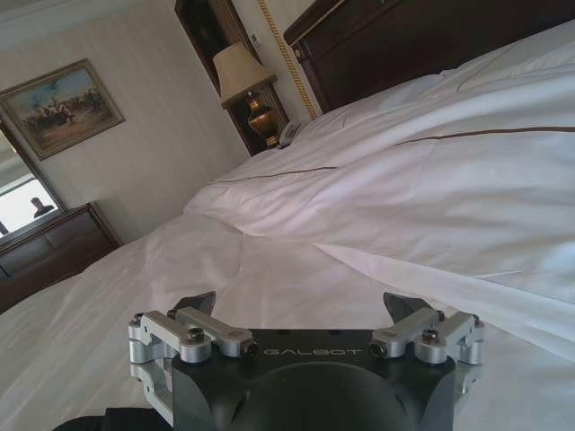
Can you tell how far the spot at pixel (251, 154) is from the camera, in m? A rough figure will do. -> 3.68 m
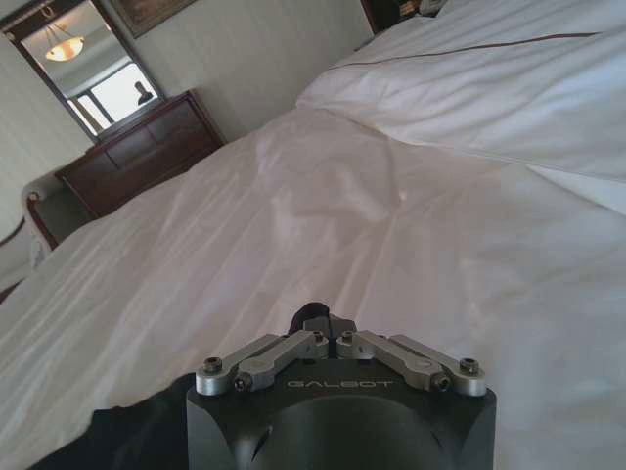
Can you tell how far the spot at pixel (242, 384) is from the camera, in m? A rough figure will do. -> 0.12 m
